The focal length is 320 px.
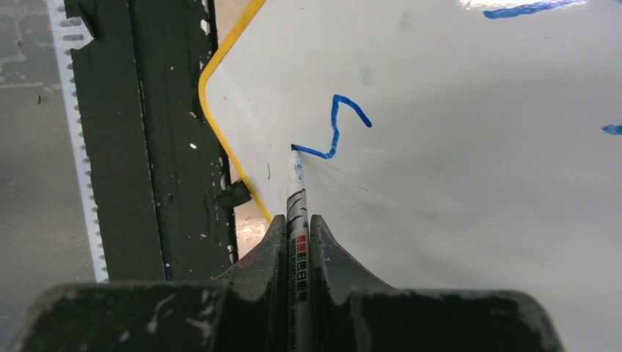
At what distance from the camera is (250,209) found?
10.71 inches

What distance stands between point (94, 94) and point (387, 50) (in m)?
0.245

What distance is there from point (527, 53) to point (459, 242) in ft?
0.281

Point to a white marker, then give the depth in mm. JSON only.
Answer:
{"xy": [297, 206], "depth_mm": 147}

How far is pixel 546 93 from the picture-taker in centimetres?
10.4

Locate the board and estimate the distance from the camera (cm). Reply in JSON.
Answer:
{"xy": [455, 184], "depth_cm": 13.9}

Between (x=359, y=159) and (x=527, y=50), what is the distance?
0.084 metres

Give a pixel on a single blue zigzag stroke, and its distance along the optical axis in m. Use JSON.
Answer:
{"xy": [337, 132], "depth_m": 0.167}

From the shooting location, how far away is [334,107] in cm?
16.0

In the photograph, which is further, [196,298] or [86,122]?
[86,122]

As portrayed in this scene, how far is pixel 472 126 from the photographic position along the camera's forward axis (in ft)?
0.406

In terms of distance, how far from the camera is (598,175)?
0.105m

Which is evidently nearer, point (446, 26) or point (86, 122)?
point (446, 26)

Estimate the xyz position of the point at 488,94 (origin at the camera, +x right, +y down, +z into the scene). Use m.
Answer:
(0.065, -0.031, 0.115)

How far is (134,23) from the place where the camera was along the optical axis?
0.817ft

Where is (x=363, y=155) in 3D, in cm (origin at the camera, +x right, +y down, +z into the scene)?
(2.6, -1.2, 16.2)

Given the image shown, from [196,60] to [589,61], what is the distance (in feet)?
0.804

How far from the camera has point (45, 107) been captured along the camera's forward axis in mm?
261

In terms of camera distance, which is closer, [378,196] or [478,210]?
[478,210]

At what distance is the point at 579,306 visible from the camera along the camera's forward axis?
0.419ft
